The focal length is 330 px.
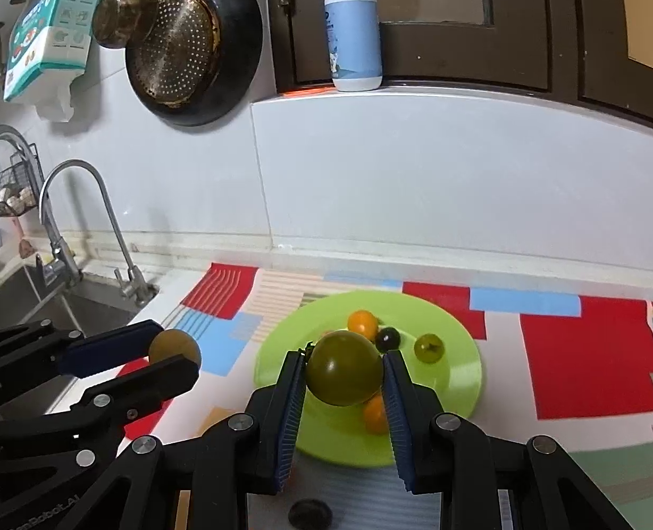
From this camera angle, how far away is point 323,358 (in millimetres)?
107

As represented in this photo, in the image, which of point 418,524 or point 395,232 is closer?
point 418,524

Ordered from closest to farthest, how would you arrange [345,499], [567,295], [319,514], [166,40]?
[319,514], [345,499], [166,40], [567,295]

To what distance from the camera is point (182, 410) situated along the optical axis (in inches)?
11.15

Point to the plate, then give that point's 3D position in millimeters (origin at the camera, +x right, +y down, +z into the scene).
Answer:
(466,369), at (130, 98, 275)

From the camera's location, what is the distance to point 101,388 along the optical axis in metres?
0.095

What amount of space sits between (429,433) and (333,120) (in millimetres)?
343

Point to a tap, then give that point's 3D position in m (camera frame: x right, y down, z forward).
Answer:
(115, 226), at (-0.318, -0.059, 0.416)

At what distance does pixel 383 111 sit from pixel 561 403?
354mm

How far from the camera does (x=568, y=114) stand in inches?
9.93

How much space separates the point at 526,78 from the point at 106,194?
0.582 m

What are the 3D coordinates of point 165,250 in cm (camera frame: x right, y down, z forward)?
(-28.3, -2.7, 52.5)

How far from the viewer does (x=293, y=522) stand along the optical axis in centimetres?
17.5

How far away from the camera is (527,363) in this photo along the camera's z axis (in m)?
0.287

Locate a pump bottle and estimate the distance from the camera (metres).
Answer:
(353, 39), 0.293 metres

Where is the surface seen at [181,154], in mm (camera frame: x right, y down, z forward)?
(-214, -161, 429)

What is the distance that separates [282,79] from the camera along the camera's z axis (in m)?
0.394

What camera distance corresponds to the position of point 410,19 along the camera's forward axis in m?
0.317

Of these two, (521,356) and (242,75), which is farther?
(242,75)

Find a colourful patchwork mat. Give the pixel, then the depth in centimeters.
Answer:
(599, 359), 26.1 centimeters

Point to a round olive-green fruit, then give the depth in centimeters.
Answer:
[345, 367], 10.3 centimeters

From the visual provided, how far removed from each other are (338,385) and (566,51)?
44.5cm

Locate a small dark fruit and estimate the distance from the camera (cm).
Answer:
[310, 515], 17.4 cm
